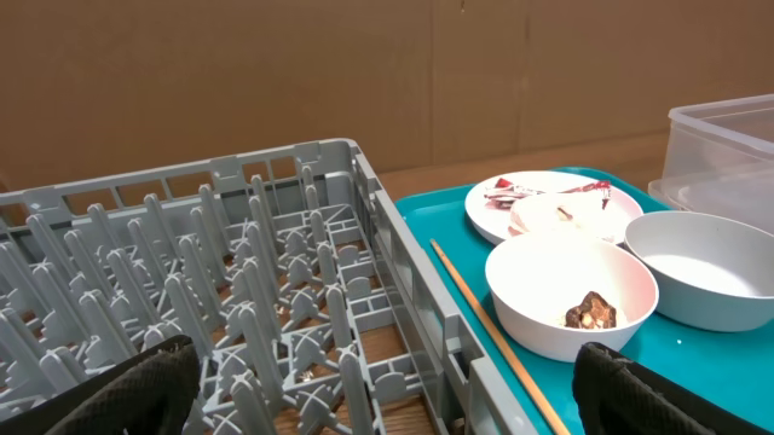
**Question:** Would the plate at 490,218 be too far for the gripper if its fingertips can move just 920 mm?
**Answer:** No.

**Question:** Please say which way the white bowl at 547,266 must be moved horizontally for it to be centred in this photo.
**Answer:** Left.

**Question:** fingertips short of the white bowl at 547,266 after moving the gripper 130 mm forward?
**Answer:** Yes.

